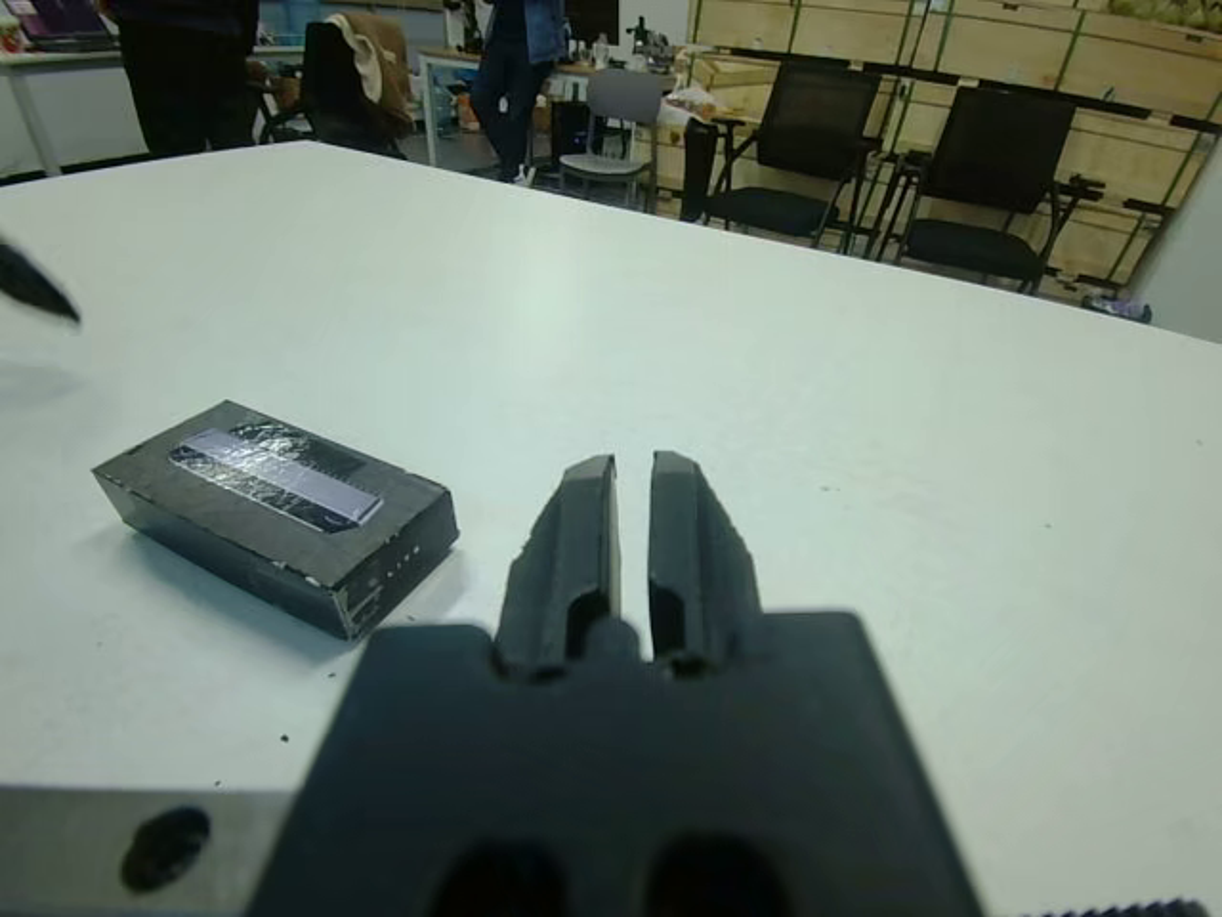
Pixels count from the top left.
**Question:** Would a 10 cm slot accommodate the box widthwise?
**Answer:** Yes.

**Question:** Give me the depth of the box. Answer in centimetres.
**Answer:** 18.8 cm.

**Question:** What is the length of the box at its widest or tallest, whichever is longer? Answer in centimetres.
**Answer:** 12.0 cm.

